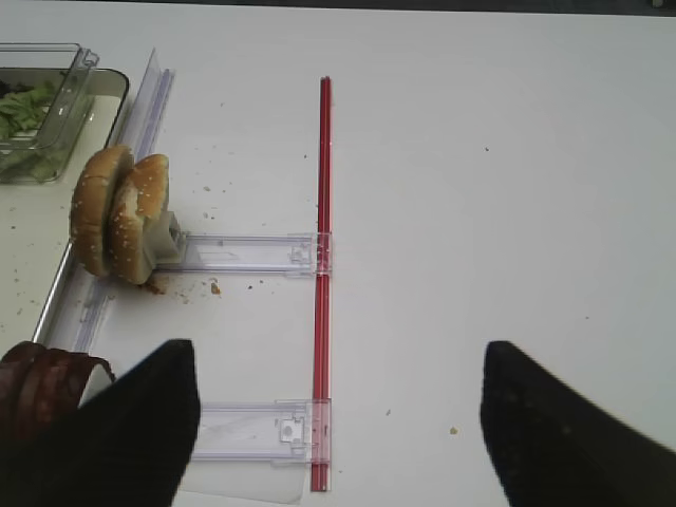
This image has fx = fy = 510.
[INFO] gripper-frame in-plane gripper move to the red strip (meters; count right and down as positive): [-0.012, +0.146]
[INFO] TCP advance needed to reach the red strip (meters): 0.182
